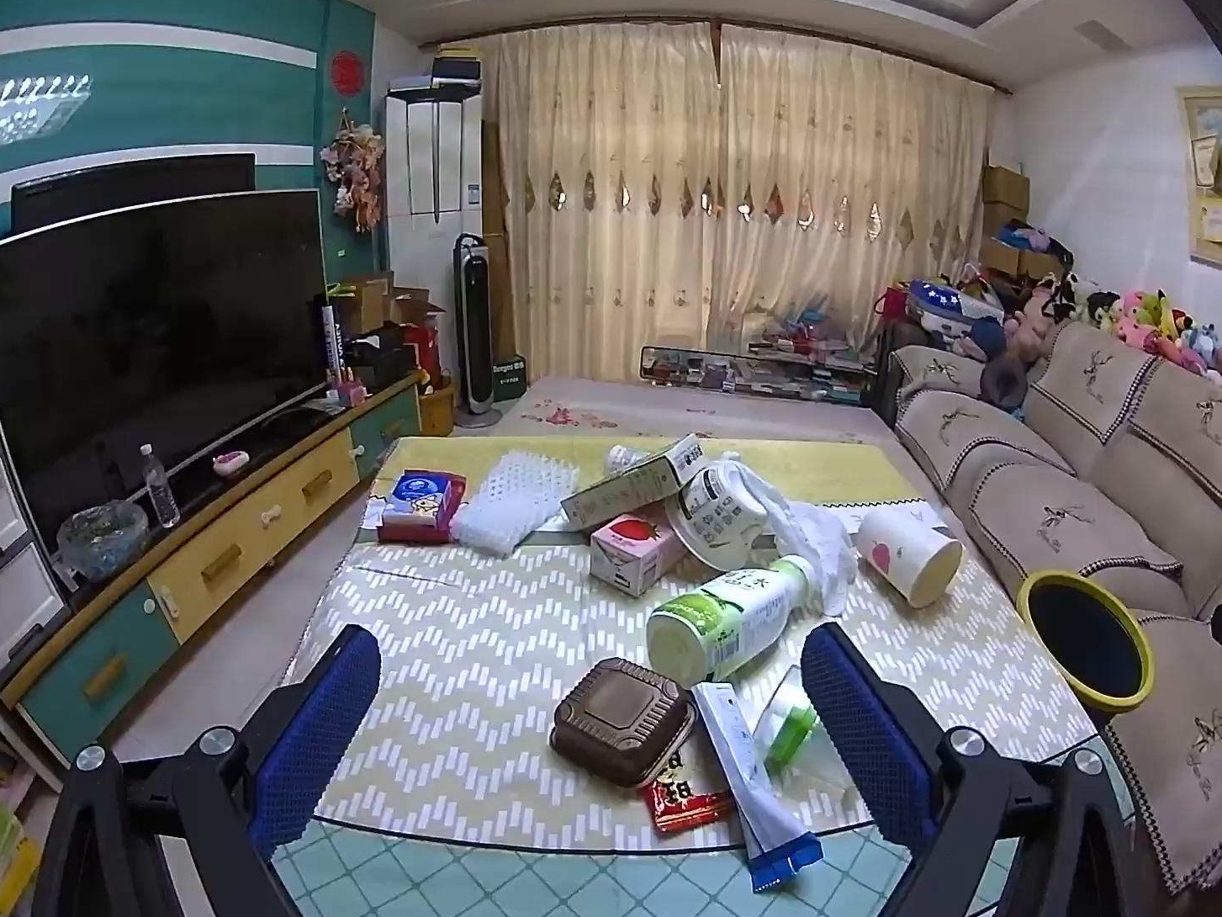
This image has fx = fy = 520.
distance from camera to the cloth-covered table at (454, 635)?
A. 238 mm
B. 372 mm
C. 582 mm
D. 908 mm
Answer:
B.
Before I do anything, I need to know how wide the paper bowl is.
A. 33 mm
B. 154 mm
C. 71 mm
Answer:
C.
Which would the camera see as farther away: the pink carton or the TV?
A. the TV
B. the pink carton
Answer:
A.
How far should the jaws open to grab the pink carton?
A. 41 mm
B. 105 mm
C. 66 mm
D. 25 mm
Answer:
C.
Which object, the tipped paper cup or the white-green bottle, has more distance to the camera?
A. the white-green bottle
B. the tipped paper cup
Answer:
B.
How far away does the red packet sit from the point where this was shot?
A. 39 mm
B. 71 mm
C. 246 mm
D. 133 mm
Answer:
C.
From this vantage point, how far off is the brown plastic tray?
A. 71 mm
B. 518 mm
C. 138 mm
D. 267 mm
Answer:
D.
